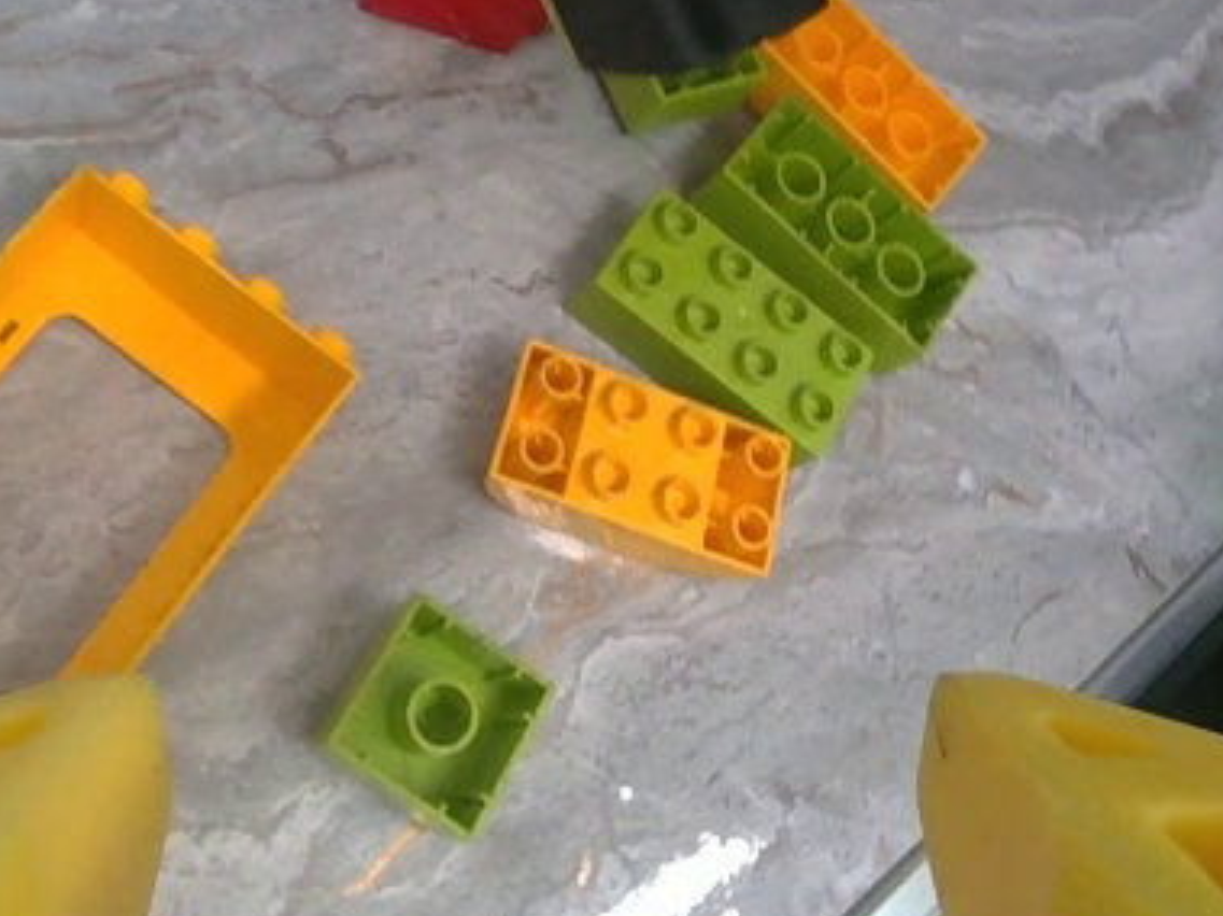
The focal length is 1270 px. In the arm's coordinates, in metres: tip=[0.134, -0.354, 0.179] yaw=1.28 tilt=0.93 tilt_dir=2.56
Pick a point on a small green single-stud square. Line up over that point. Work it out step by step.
Small green single-stud square: pixel (434, 720)
Where the gripper would land: (228, 808)
Offset right in the image ≈ 0.033 m
Offset up in the image ≈ 0.015 m
Image right, in the arm's axes = (cos(yaw), sin(yaw)) = (cos(1.28), sin(1.28)) = (0.287, 0.958)
Image up, in the arm's axes = (-sin(yaw), cos(yaw)) = (-0.958, 0.287)
Move = offset right × image right + offset up × image up = 0.033 × (0.287, 0.958) + 0.015 × (-0.958, 0.287) = (-0.005, 0.036) m
Target = tip + move = (0.134, -0.354) + (-0.005, 0.036) = (0.129, -0.318) m
Distance to move = √((-0.005)² + 0.036²) = 0.036 m
Lined up before moving (within 0.02 m)? 0.036 ≥ 0.02, so no
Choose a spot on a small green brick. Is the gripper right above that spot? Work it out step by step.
Small green brick: pixel (685, 301)
Where the gripper would land: (228, 808)
Offset right in the image ≈ 0.085 m
Offset up in the image ≈ 0.104 m
Image right, in the arm's axes = (cos(yaw), sin(yaw)) = (cos(1.28), sin(1.28)) = (0.287, 0.958)
Image up, in the arm's axes = (-sin(yaw), cos(yaw)) = (-0.958, 0.287)
Move = offset right × image right + offset up × image up = 0.085 × (0.287, 0.958) + 0.104 × (-0.958, 0.287) = (-0.075, 0.111) m
Target = tip + move = (0.134, -0.354) + (-0.075, 0.111) = (0.059, -0.243) m
Distance to move = √((-0.075)² + 0.111²) = 0.134 m
Lined up (within 0.02 m)? 0.134 ≥ 0.02, so no
